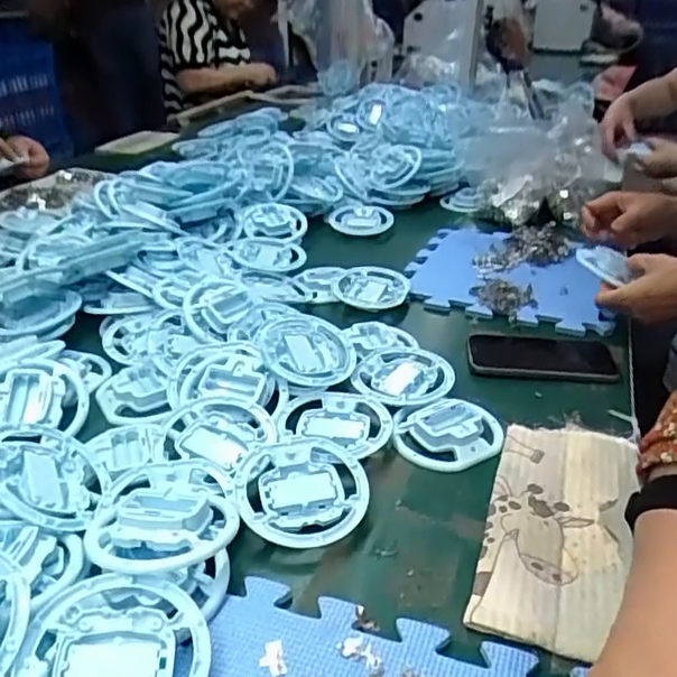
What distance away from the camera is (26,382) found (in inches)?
23.34

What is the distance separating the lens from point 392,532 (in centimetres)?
49.4

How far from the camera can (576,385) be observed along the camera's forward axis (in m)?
0.68

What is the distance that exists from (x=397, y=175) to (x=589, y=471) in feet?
2.49

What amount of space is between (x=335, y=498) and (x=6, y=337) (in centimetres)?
44.3

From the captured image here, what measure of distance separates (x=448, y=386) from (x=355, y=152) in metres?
1.01

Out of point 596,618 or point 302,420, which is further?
point 302,420

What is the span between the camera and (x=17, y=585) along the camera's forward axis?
36.8 cm

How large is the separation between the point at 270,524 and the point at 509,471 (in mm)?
212

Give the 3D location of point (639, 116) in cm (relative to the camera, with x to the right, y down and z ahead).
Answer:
(69.6, -51.4, 146.1)

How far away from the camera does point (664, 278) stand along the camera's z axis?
27.31 inches

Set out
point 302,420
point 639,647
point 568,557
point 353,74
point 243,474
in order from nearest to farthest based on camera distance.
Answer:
point 639,647, point 568,557, point 243,474, point 302,420, point 353,74

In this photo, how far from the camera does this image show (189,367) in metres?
0.66

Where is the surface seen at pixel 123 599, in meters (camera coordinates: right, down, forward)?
(-0.136, 0.165, 0.400)

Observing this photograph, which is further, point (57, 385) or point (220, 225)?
point (220, 225)

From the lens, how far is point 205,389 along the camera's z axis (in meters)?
0.60

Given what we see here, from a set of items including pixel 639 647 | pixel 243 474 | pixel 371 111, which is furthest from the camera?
pixel 371 111

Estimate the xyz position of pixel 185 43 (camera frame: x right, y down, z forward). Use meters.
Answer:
(-0.469, -0.905, 1.937)

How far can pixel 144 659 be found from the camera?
1.231 feet

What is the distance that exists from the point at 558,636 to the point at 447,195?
37.67 inches

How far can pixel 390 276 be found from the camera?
0.88 metres

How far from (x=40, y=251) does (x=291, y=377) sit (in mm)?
417
